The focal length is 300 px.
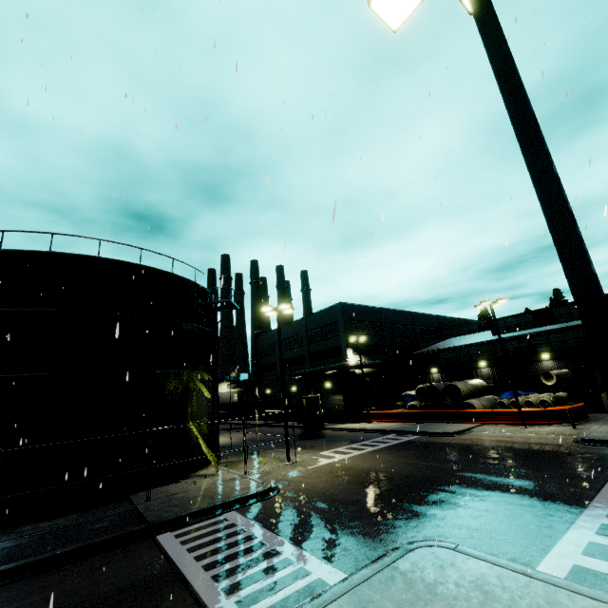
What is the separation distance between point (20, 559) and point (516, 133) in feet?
53.8

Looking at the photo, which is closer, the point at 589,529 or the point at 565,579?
the point at 565,579

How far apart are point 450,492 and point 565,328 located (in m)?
26.2

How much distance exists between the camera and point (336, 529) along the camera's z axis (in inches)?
379

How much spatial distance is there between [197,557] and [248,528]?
200 centimetres

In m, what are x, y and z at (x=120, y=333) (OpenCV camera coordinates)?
(-9.84, 1.60, 16.27)

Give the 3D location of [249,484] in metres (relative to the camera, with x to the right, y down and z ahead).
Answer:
(-2.63, 8.68, 14.66)

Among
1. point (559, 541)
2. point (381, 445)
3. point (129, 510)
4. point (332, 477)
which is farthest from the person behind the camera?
point (381, 445)

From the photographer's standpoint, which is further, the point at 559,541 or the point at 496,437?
the point at 496,437

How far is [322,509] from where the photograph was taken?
11.3 m

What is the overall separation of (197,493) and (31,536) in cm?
580

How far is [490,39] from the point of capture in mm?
3422

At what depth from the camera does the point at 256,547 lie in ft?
29.4

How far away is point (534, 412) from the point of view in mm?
23375

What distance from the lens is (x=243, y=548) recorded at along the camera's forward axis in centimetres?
898

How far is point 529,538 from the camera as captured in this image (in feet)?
26.5

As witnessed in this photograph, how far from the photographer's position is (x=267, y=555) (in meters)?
8.48

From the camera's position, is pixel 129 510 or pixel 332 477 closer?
pixel 129 510

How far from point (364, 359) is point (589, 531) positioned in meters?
32.1

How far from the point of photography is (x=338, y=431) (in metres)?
31.5

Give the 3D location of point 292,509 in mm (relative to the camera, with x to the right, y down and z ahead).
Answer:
(-454, 7870, 11633)

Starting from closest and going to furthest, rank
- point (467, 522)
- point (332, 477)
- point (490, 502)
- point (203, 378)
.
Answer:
1. point (467, 522)
2. point (490, 502)
3. point (332, 477)
4. point (203, 378)

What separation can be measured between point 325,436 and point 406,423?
9.22 metres
